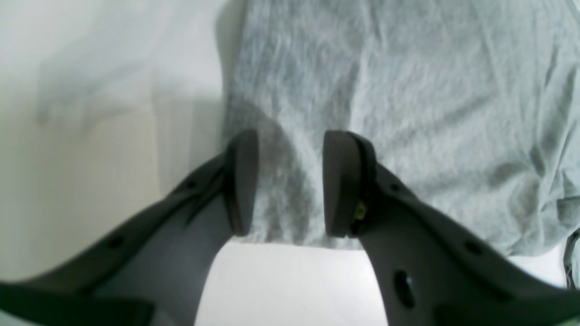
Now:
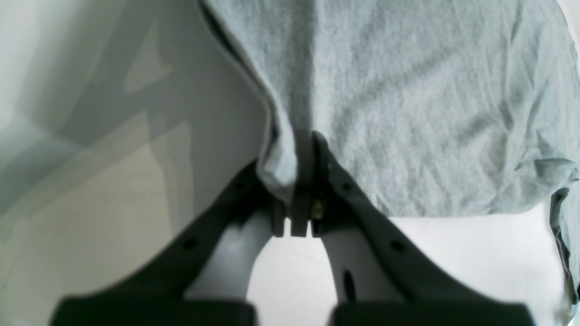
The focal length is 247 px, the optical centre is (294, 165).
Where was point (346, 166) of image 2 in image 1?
hidden
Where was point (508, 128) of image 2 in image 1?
[540, 174]
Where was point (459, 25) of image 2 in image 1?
[494, 74]
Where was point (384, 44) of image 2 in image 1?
[419, 95]
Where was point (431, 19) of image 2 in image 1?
[467, 70]
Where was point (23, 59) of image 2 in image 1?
[132, 111]
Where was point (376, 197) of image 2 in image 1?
hidden
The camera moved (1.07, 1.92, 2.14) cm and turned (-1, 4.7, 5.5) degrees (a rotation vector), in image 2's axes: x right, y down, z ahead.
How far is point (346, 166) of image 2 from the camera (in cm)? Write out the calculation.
In image 1: hidden, so can't triangulate
Depth ≈ 14.3 cm
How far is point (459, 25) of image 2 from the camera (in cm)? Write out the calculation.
In image 1: (494, 74)
Lens distortion: small
Without the rotation = (494, 74) rotated by (1, -4.7, -5.5) degrees = (455, 58)
Parallax in y = 58 - 25 = 33 px
Pixels from centre = 58 - 165 = -107 px
Depth = (focal length * move down - pixels from centre * move ahead) / parallax = (247 * 1.92 - (-107) * 2.14) / 33 = (474.24 - (-228.98)) / 33 = 703.22 / 33 = 21.3 cm
